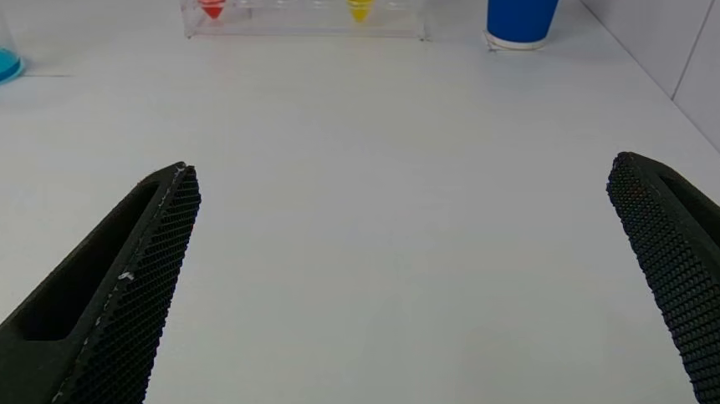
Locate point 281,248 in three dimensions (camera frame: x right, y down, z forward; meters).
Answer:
(-0.044, 0.026, 0.308)

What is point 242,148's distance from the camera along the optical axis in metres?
0.387

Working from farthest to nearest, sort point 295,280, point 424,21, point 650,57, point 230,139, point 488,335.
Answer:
1. point 424,21
2. point 650,57
3. point 230,139
4. point 295,280
5. point 488,335

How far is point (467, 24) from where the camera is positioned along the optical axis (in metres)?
0.571

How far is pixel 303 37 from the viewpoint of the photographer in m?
0.537

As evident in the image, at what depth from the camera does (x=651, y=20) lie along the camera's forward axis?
484mm

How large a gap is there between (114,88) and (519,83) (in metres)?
0.344

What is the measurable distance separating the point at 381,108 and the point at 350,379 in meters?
0.243

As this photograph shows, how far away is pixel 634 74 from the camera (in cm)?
48.6

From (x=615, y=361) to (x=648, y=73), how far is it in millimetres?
335

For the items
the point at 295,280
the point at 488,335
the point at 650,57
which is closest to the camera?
the point at 488,335

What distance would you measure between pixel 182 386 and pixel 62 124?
0.262 metres

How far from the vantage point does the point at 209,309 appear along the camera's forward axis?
0.900ft

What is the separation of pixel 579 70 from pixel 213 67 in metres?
0.330

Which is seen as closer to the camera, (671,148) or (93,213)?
(93,213)

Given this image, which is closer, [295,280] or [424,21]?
[295,280]

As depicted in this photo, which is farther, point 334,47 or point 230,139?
point 334,47

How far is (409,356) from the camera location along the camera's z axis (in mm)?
254

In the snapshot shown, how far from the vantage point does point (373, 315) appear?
272 mm

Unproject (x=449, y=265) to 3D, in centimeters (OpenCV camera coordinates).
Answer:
(4.9, 3.5, 29.9)

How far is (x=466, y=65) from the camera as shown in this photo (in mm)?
495

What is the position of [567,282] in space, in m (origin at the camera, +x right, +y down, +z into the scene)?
(0.111, 0.043, 0.290)

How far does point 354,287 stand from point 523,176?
150mm
